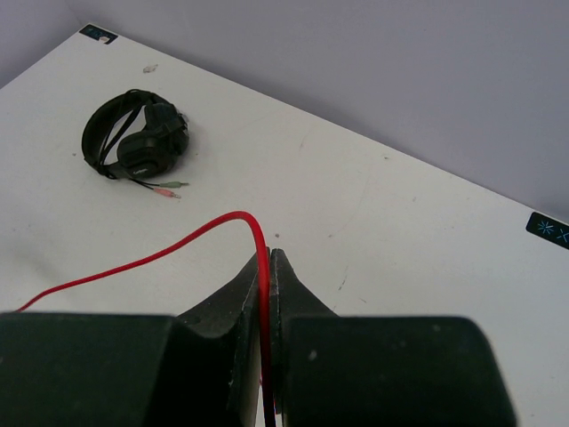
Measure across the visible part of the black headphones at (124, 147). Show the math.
True size ≈ 15.5 cm
Opposite edges: (99, 173), (169, 103)
Apparent size = √((169 − 99)² + (173 − 103)²) = 99 px
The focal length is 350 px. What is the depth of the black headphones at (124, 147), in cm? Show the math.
Distance = focal length × true size / apparent size = 350 × 15.5 / 99 = 54.8 cm
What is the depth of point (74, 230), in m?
0.533
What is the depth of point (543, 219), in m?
0.456
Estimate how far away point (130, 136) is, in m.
0.515
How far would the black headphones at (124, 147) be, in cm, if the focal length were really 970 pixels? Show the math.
Distance = focal length × true size / apparent size = 970 × 15.5 / 99 = 151.9 cm
